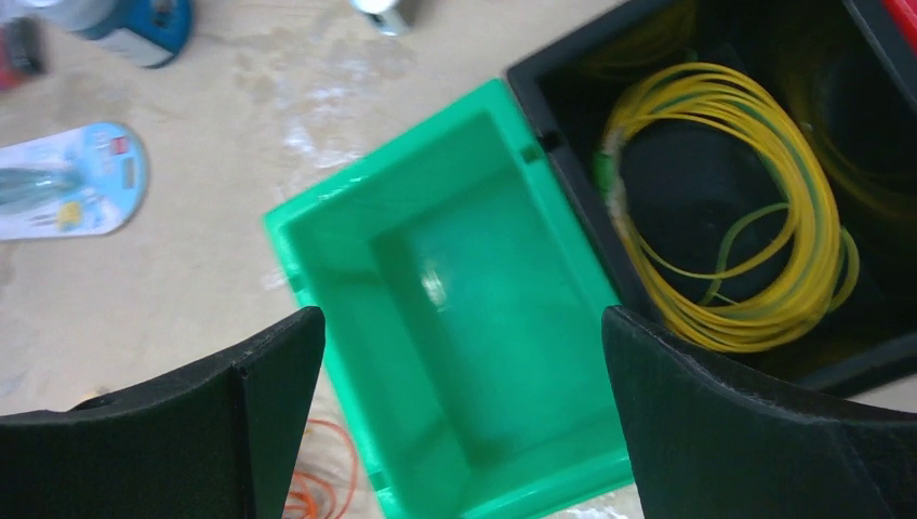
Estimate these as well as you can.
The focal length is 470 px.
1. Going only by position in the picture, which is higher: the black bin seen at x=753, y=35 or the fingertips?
The black bin seen at x=753, y=35 is higher in the picture.
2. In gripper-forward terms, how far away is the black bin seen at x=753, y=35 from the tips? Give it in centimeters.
The approach depth from the fingertips to the black bin seen at x=753, y=35 is about 13.0 cm.
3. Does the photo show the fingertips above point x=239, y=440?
Yep.
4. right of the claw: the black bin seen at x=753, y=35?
yep
